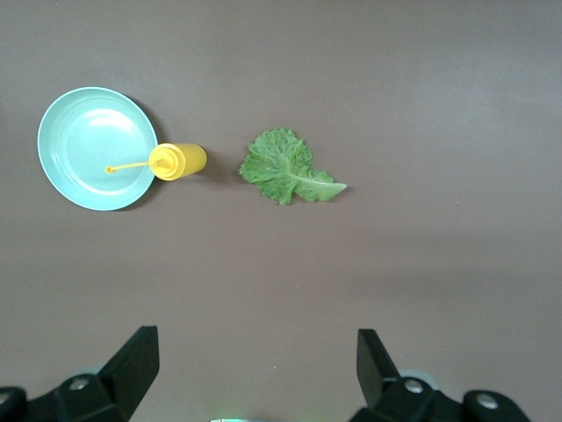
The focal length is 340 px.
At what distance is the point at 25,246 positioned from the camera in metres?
0.61

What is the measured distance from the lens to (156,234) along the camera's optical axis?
604 mm

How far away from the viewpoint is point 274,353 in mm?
645

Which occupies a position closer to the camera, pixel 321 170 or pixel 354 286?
pixel 321 170

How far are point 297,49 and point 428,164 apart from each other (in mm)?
290

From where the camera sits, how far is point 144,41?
54.4 cm

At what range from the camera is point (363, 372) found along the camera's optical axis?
13.5 cm

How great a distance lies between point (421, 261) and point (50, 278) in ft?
2.23

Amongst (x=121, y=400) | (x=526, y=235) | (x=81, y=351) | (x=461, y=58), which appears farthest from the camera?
(x=81, y=351)

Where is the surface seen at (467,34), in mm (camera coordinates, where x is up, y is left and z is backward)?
(283, -294, -536)

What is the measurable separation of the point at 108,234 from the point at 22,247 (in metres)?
0.16

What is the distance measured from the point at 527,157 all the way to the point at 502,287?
23.5cm

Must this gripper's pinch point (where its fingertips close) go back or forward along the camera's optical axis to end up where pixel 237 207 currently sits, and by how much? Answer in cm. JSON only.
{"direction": "forward", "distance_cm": 43.0}

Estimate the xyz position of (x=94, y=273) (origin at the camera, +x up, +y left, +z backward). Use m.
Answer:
(-0.113, 0.347, -0.620)

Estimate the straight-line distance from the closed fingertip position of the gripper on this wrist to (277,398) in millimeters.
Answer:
586

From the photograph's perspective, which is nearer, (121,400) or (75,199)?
(121,400)

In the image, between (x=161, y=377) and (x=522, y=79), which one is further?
(x=161, y=377)

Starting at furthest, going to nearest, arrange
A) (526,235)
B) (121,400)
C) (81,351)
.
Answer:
(81,351), (526,235), (121,400)

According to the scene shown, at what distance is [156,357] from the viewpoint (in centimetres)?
15.1

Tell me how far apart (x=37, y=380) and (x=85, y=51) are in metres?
0.62

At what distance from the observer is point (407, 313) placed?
626 millimetres

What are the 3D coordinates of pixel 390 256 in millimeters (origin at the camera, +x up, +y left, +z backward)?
(-78, -191, -606)

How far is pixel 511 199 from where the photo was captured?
0.58 metres

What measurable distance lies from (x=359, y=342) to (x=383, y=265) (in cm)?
49.1

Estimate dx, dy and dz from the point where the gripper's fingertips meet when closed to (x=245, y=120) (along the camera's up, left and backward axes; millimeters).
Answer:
(212, 52, -402)

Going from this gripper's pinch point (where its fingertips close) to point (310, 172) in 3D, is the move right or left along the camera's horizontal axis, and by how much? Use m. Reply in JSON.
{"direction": "right", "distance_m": 0.056}

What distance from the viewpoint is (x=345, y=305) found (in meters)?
0.62
